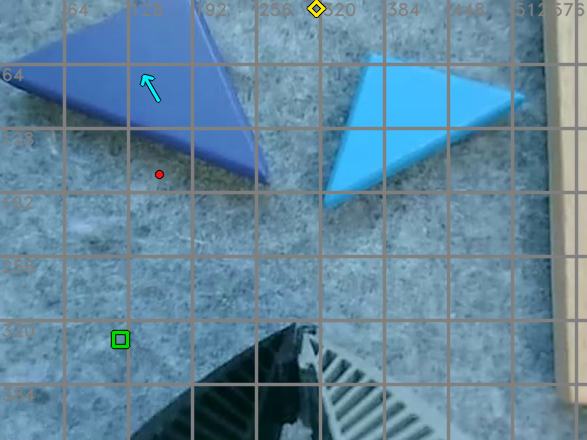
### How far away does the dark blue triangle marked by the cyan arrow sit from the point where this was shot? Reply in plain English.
134 mm or so.

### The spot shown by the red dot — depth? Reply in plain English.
Close to 141 mm.

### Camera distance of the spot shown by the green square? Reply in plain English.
Approximately 137 mm.

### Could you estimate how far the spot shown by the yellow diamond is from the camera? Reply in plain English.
About 141 mm.

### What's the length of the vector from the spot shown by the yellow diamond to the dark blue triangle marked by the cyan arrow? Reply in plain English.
42 mm

